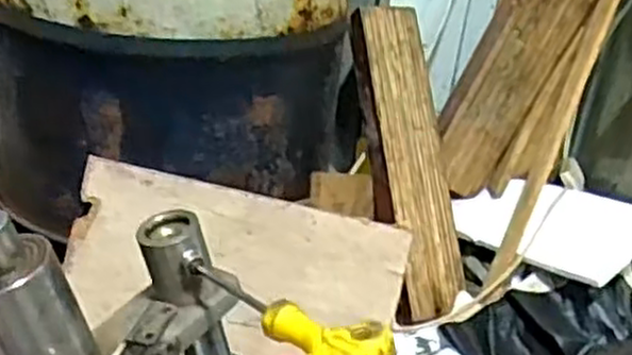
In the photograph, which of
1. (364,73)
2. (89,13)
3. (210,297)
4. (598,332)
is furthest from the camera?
(364,73)

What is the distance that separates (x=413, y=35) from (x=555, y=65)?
221 millimetres

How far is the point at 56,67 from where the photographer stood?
1041 mm

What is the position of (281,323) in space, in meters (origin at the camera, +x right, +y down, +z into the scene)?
(-0.016, 0.066, 0.365)

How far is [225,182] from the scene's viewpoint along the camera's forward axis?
3.685 feet

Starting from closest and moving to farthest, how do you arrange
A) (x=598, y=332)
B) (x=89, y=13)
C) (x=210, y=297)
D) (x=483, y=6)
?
(x=210, y=297) → (x=89, y=13) → (x=598, y=332) → (x=483, y=6)

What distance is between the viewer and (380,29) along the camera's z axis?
1.227 meters

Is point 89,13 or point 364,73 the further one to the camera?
point 364,73

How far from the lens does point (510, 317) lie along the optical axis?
1.090 meters

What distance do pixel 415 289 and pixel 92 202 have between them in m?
0.458

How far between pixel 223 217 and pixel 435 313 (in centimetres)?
32.8

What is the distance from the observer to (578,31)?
1.216 meters

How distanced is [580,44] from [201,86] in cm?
57.9

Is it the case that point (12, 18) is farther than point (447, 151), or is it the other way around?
point (447, 151)

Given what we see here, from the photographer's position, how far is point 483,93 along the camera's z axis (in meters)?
1.264

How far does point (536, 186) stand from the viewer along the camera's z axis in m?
1.157

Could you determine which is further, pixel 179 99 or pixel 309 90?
pixel 309 90

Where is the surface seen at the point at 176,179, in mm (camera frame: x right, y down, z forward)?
(-188, 2, 1089)

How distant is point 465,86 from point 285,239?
0.403 metres

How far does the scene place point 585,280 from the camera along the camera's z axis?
1.079 meters

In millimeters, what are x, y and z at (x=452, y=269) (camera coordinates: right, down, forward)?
(197, 133, 1168)

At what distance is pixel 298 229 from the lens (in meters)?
1.098

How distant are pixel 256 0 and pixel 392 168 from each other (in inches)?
12.53
